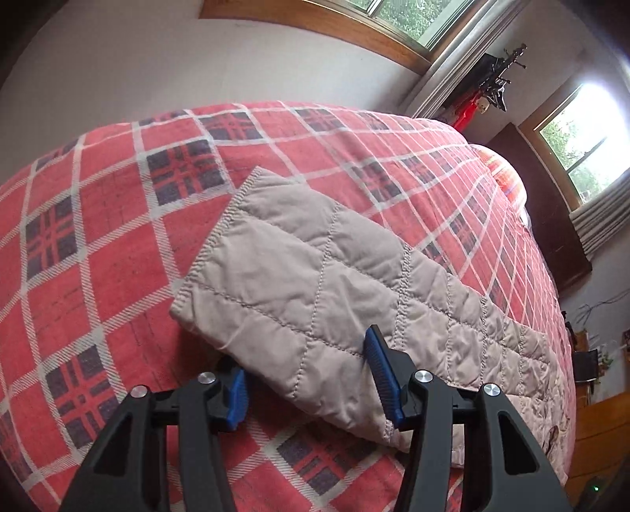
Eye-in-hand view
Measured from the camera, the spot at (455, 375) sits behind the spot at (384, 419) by 34 mm.
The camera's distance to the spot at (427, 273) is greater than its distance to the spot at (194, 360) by 59 mm.
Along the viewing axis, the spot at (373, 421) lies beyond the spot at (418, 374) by 24 mm.
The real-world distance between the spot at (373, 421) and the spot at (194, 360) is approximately 90 mm.
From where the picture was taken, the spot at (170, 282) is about 105 mm away.
